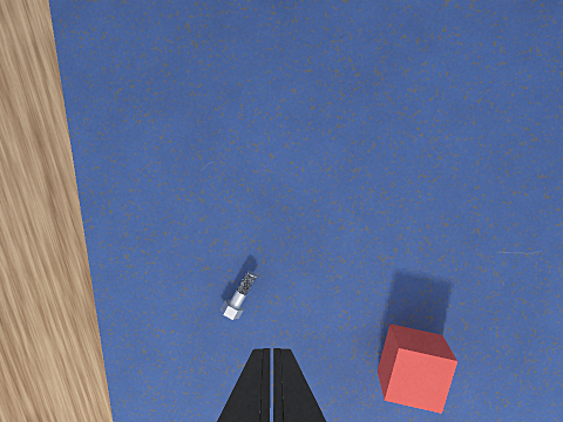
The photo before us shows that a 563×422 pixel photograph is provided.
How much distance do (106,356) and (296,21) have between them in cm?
20.1

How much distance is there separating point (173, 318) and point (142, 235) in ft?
0.16

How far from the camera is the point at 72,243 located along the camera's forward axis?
0.26m

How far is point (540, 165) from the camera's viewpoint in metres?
0.24

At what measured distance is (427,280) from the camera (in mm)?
254

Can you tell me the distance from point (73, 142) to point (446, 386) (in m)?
0.22

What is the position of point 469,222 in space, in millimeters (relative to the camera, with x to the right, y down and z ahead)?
(92, 5, 247)

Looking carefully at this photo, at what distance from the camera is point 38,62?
0.805ft

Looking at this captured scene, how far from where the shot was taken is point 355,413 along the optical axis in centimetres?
27.0

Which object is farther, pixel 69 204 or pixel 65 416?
pixel 65 416

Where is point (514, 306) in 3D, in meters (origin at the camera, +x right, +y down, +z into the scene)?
(0.117, 0.048, 0.253)

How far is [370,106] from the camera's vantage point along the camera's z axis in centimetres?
23.9

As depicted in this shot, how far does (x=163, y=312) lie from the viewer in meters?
0.27

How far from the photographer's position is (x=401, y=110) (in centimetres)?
23.9

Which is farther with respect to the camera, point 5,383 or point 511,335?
point 5,383

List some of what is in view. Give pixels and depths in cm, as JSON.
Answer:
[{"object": "block", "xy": [416, 368], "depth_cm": 23.4}, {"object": "bolt", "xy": [235, 304], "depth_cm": 25.5}]

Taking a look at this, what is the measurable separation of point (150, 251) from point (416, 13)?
0.17 meters

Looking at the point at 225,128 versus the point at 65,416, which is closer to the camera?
the point at 225,128
